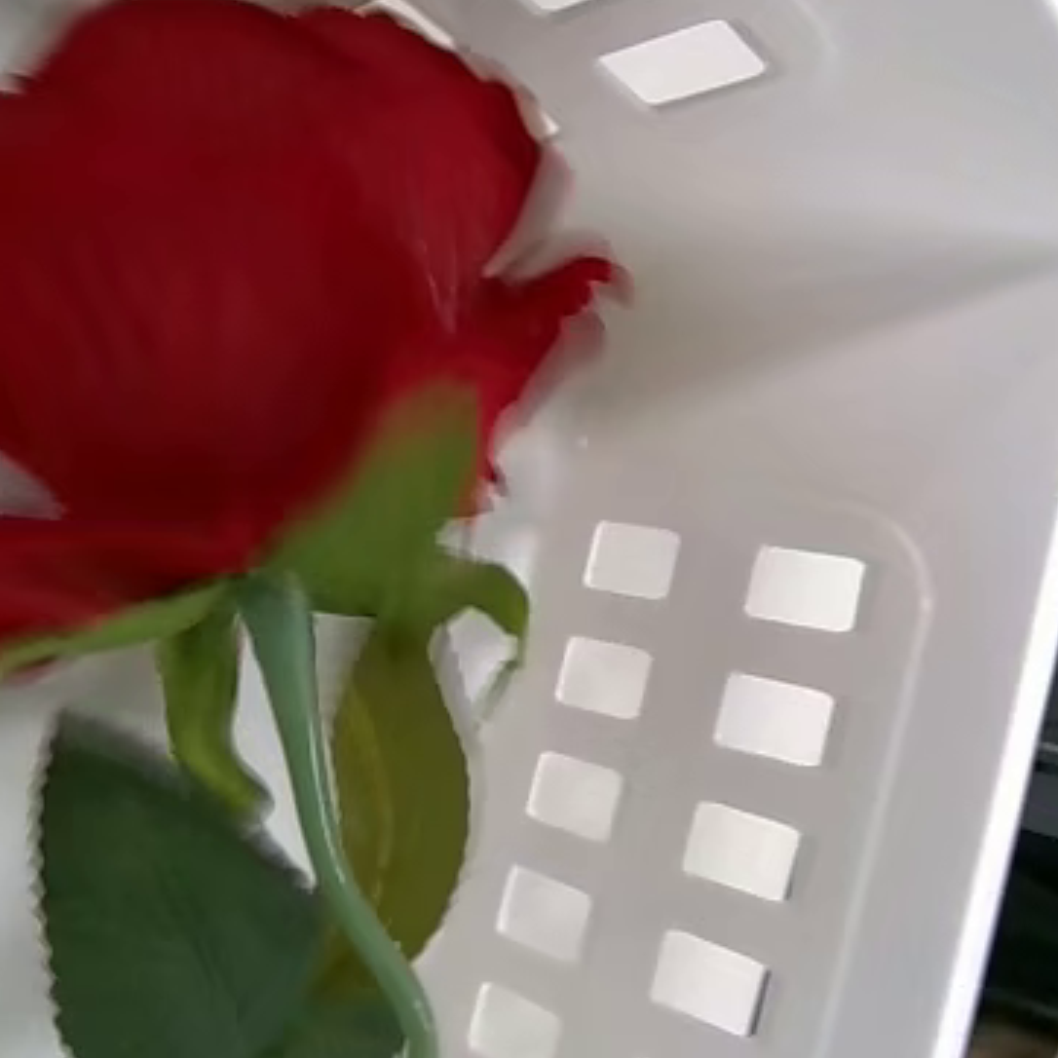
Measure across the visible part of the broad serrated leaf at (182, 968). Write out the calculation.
Physical size ≈ 3.7 cm
Edges: (39, 851), (274, 1044)
Apparent size = √((274 - 39)² + (1044 - 851)²) = 304 px
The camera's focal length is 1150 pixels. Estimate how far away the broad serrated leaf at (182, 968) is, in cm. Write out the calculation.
Depth = focal length · physical size / apparent size = 1150 · 3.7 / 304 = 14.0 cm
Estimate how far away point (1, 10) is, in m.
0.16
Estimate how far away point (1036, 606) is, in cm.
18.8
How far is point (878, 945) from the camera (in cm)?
19.6
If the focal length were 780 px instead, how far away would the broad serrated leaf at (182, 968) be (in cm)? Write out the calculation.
Depth = focal length · physical size / apparent size = 780 · 3.7 / 304 = 9.5 cm
